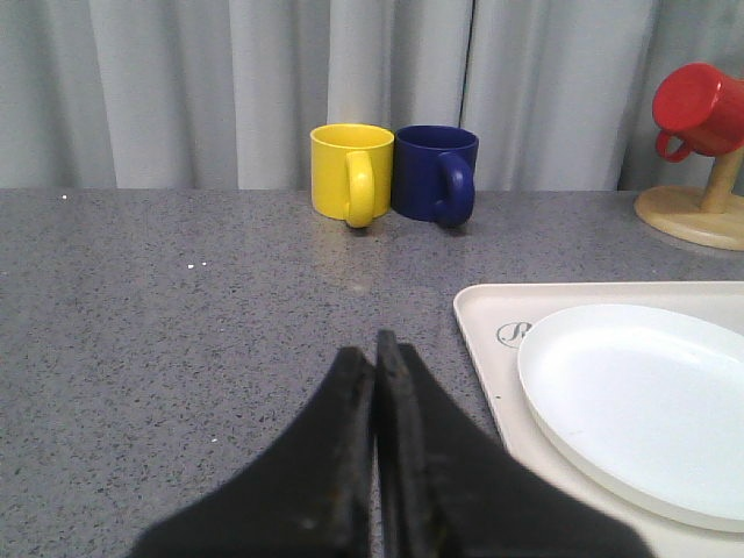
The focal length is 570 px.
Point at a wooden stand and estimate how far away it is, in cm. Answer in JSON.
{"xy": [706, 217], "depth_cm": 60.6}
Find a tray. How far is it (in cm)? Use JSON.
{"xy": [494, 314], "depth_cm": 44.8}
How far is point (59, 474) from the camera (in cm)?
30.3
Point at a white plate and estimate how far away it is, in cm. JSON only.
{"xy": [634, 388], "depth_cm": 37.4}
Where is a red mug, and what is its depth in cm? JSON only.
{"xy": [699, 101], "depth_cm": 51.2}
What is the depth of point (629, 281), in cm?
50.4
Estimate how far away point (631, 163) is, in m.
0.712
